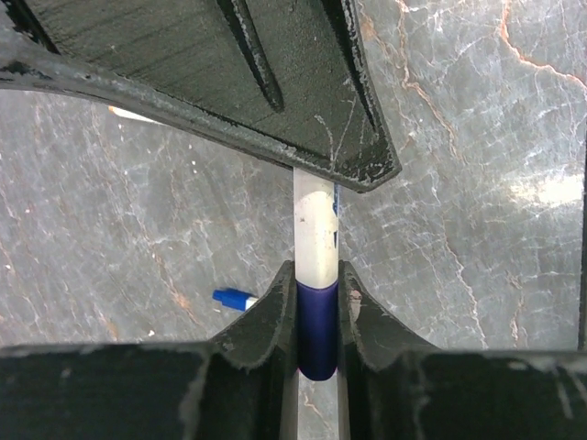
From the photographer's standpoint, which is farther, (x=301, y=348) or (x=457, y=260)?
(x=457, y=260)

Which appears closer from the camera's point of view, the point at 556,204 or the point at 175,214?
the point at 556,204

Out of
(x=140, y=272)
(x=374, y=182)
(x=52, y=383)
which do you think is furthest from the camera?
(x=140, y=272)

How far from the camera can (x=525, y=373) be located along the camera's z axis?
31 mm

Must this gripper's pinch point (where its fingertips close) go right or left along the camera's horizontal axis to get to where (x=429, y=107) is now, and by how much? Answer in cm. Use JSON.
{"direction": "right", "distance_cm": 8.4}

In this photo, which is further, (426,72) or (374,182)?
(426,72)

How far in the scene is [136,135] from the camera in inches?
13.96

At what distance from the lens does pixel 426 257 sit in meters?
0.293

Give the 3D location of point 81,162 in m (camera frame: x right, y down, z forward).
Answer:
(-0.196, -0.053, 0.383)

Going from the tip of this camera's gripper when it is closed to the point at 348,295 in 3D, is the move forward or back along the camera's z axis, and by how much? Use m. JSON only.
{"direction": "back", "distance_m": 0.045}

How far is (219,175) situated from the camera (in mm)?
336

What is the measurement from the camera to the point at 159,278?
386 millimetres

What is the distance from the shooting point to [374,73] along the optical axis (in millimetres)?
273

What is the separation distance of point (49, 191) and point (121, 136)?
0.110 meters

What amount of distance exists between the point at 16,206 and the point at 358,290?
43.9cm

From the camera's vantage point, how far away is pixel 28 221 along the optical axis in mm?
427

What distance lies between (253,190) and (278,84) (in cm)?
24.1

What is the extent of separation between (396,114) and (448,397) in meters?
0.267

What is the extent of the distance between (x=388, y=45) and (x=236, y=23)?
0.214 m

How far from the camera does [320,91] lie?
0.306 feet

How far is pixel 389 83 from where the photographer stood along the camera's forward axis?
0.891 ft

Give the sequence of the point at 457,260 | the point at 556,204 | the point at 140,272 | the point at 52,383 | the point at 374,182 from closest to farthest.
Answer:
the point at 52,383 < the point at 374,182 < the point at 556,204 < the point at 457,260 < the point at 140,272

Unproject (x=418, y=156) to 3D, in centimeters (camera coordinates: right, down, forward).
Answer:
(9.0, -4.5, 27.6)

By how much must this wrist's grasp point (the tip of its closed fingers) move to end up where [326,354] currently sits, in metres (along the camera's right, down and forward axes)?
(0.000, 0.020, -0.035)

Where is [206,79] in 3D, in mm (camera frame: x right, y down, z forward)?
(-18, -29, 84)

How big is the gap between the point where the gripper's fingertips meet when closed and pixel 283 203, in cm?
17.7

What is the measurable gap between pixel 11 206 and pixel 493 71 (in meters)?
0.465
